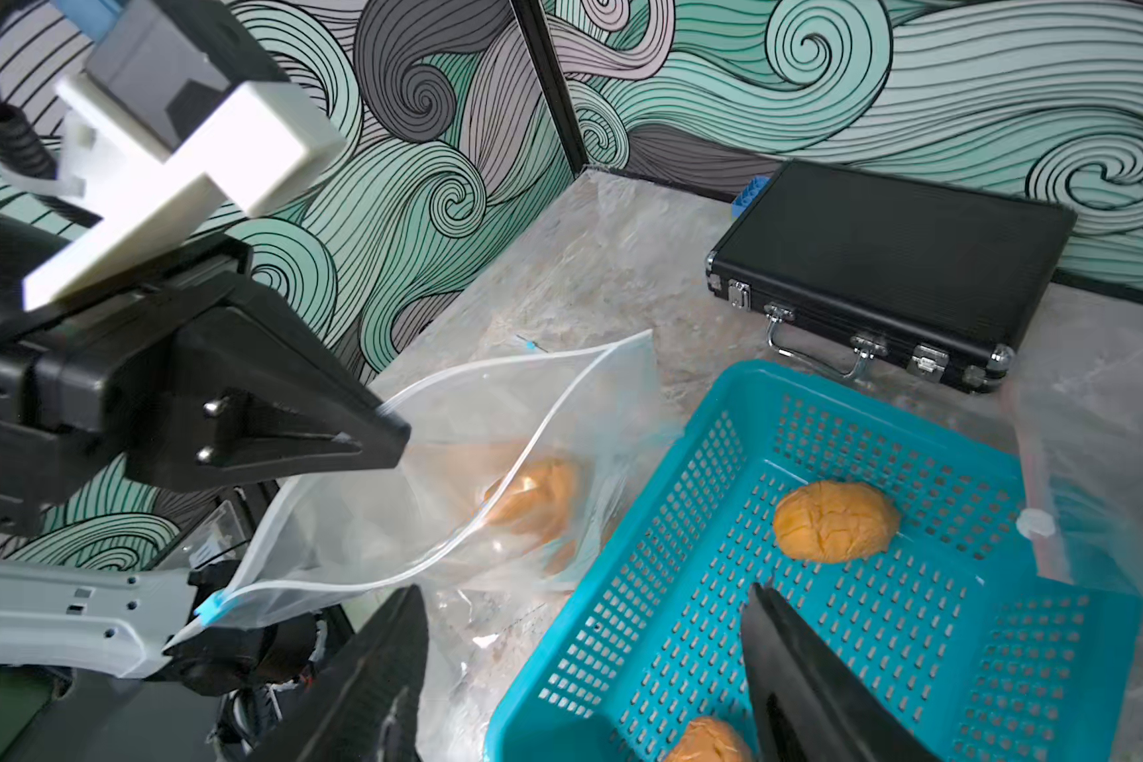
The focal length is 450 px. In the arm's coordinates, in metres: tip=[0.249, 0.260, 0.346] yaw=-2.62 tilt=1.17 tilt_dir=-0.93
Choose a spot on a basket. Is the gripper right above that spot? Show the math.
Basket: at (992, 653)
Going straight down, the gripper lands at: (702, 716)
Gap right in the picture ≈ 0.204 m
Gap up in the picture ≈ 0.032 m
Picture right, in the arm's axes = (cos(yaw), sin(yaw)) = (cos(-2.62), sin(-2.62)) = (-0.867, -0.498)
Picture up, in the arm's axes = (-sin(yaw), cos(yaw)) = (0.498, -0.867)
Move = gap right * picture right + gap up * picture up = 0.204 * (-0.867, -0.498) + 0.032 * (0.498, -0.867) = (-0.161, -0.129) m
Target = tip + move = (0.249, 0.260) + (-0.161, -0.129) = (0.088, 0.131) m
Length of the move = sqrt((-0.161)^2 + (-0.129)^2) = 0.206 m
Lined up (within 0.02 m)? 0.206 >= 0.02, so no
